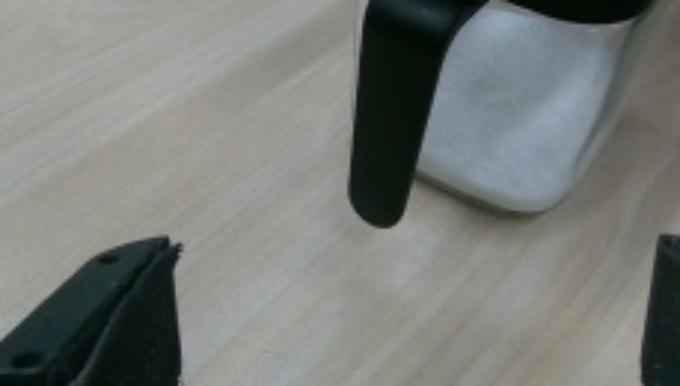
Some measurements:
- What's the depth to the jar at [521, 114]? No need to be exact.
- around 17cm
- What's the depth to the surface at [538, 78]? No need to be exact.
- around 16cm
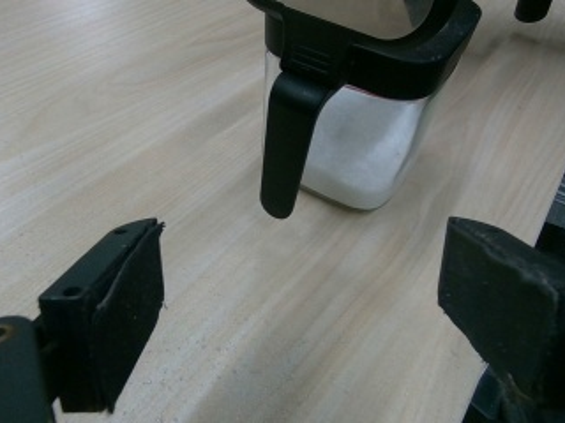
- What's the depth to the jar at [357, 133]? No need to be exact.
- around 16cm
- What's the depth to the surface at [235, 237]? No need to be exact.
- around 18cm
